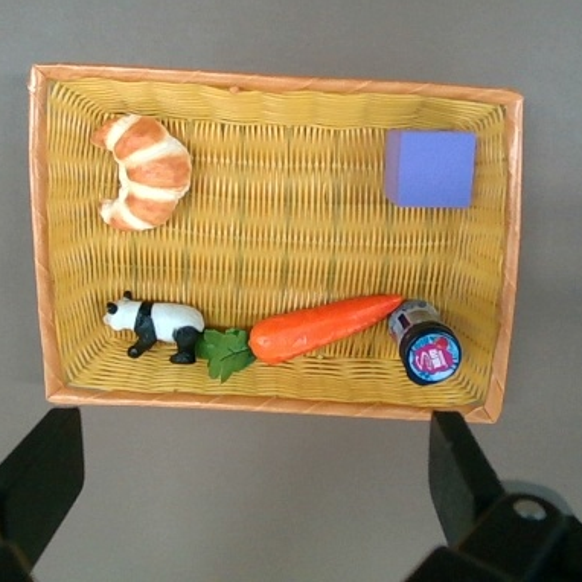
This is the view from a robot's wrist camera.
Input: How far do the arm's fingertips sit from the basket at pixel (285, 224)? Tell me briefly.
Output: From the fingertips, the distance to the basket at pixel (285, 224) comes to 0.382 m.
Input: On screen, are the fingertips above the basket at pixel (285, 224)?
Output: No.
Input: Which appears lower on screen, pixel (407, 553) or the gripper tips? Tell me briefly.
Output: Pixel (407, 553) is lower in the shot.
